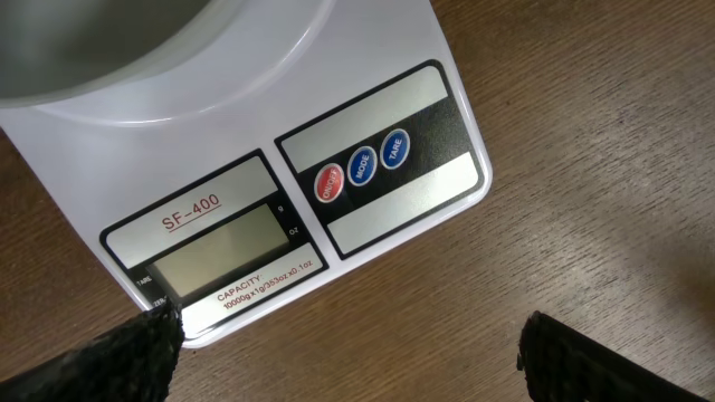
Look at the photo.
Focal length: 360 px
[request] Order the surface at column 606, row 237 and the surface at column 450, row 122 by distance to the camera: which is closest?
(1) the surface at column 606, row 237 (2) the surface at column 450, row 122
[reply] (2) the surface at column 450, row 122
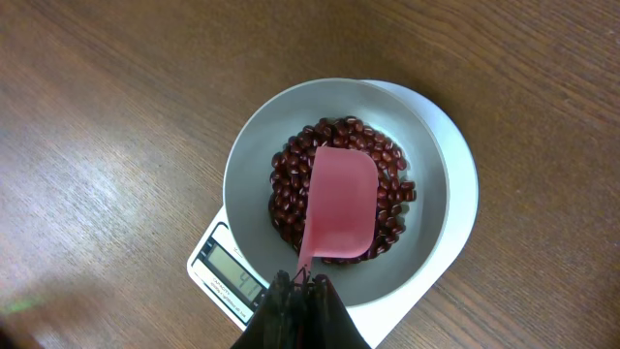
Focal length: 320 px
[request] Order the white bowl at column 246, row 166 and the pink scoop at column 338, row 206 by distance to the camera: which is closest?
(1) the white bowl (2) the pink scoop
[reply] (2) the pink scoop
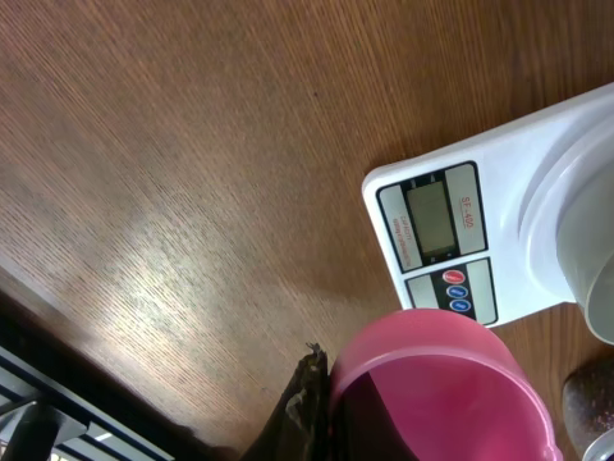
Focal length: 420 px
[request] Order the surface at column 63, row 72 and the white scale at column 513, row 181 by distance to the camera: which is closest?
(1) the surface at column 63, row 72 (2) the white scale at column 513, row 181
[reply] (1) the surface at column 63, row 72
